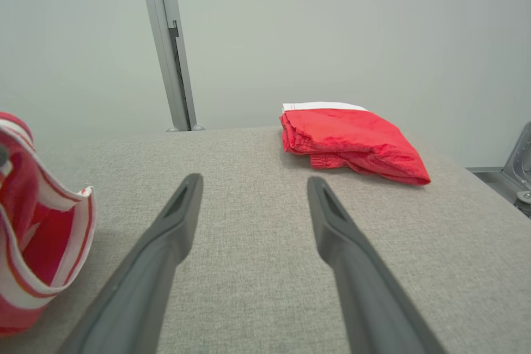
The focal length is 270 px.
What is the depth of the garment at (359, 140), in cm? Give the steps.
Actual span ≈ 14.6 cm
Edge pixels: (284, 128), (415, 150)
Span in the image = √((415 − 284)² + (150 − 128)²) = 133 px
Depth = focal length × actual span ÷ span in the image = 270 × 14.6 ÷ 133 = 29.6 cm
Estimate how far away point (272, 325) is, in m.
0.171
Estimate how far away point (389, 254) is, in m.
0.212
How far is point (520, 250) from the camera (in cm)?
21.6
